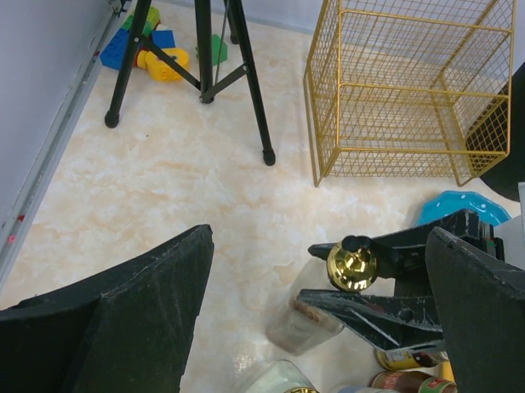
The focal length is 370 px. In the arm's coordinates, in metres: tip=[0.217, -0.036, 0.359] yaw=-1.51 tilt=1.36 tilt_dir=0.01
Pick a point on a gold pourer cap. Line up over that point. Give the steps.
Gold pourer cap: pixel (350, 264)
Going straight down, the gripper lands at: (253, 335)
Gap right in the image ≈ 0.044 m
Gap up in the image ≈ 0.017 m
Image right, in the arm's axes = (cos(yaw), sin(yaw)) = (cos(-1.51), sin(-1.51)) = (0.061, -0.998)
Image up, in the arm's axes = (-sin(yaw), cos(yaw)) = (0.998, 0.061)
Move = gap right · image right + gap up · image up = 0.044 · (0.061, -0.998) + 0.017 · (0.998, 0.061) = (0.020, -0.043) m
Target = tip + move = (0.217, -0.036) + (0.020, -0.043) = (0.237, -0.079) m
Length of the move = √(0.020² + (-0.043)²) = 0.047 m
Lined up already (within 0.02 m)? 0.047 ≥ 0.02, so no
